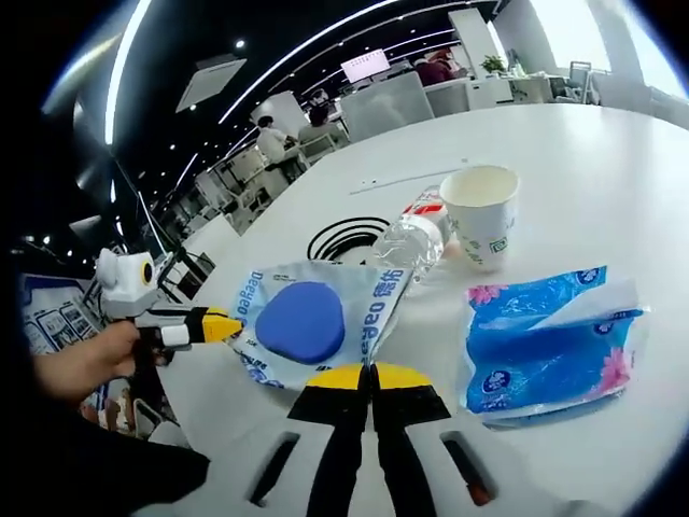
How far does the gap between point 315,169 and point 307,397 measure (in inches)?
38.31

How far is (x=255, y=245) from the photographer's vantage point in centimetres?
56.7

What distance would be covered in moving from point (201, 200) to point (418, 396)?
20.934ft

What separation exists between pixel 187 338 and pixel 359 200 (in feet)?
1.279

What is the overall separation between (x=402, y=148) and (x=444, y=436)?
702mm

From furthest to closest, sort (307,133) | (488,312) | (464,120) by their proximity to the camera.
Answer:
(307,133)
(464,120)
(488,312)

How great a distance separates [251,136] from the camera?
4.585m

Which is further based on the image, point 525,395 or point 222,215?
point 222,215

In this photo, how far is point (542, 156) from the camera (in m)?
0.296

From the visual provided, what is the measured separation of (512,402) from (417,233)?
16.8 centimetres

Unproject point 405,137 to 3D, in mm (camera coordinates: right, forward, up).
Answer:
(150, 721, 449)

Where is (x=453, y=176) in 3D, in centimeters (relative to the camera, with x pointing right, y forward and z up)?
(8.5, 19.3, 8.1)

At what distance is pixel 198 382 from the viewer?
26.5 cm

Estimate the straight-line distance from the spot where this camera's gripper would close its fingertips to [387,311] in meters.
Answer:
0.038

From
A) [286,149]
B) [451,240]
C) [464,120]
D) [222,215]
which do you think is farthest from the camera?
[286,149]

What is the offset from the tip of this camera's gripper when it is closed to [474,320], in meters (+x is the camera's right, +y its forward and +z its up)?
(0.059, 0.001, 0.018)

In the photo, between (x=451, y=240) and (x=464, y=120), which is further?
(x=464, y=120)

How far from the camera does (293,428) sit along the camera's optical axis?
0.056 metres

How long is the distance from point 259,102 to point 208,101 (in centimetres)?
161.2

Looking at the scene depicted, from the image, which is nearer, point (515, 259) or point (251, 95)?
point (515, 259)

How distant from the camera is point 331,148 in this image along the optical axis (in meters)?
2.600

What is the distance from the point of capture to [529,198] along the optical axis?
24.4cm

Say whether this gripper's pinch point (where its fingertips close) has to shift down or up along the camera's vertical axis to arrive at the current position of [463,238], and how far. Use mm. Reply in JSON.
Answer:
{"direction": "up", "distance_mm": 76}

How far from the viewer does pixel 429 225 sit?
21.5cm

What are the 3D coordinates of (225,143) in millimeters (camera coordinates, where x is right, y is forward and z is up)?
(-3579, 4495, 3062)

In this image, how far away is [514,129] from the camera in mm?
429

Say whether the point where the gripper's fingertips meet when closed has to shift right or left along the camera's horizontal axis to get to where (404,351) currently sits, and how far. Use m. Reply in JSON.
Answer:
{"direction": "right", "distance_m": 0.024}
